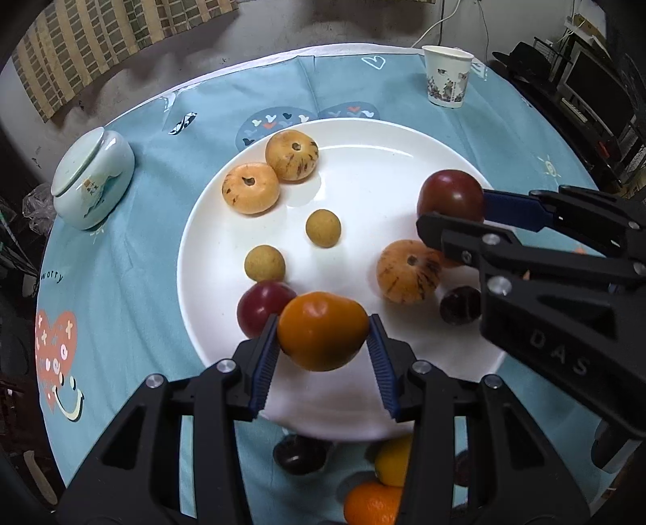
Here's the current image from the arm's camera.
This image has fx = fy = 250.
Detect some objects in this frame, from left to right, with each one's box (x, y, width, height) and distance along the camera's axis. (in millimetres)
white round plate: [177, 119, 326, 322]; 209 mm
small brown longan: [244, 245, 42, 37]; 156 mm
dark purple grape: [273, 434, 58, 41]; 112 mm
small brown longan: [306, 209, 35, 39]; 169 mm
yellow fruit: [376, 240, 67, 64]; 136 mm
white paper cup: [422, 46, 52, 62]; 214 mm
dark purple grape: [440, 286, 41, 40]; 132 mm

